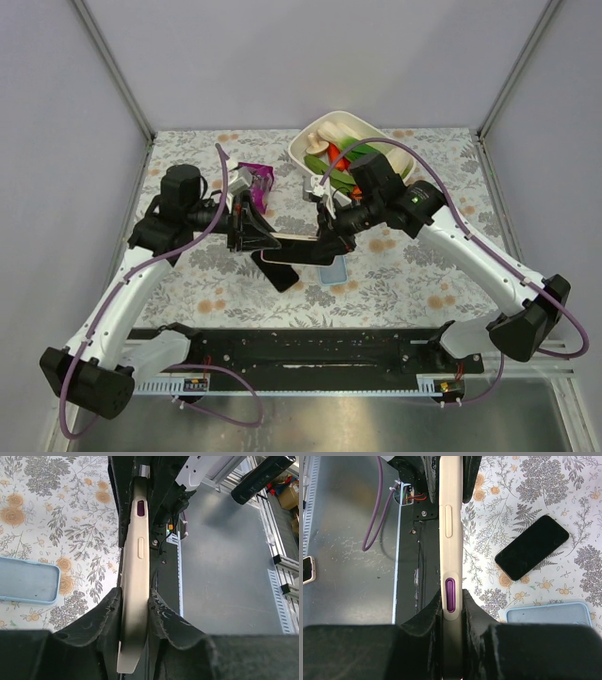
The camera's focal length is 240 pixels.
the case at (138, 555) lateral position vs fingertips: right: 3 millimetres
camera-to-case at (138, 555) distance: 142 millimetres
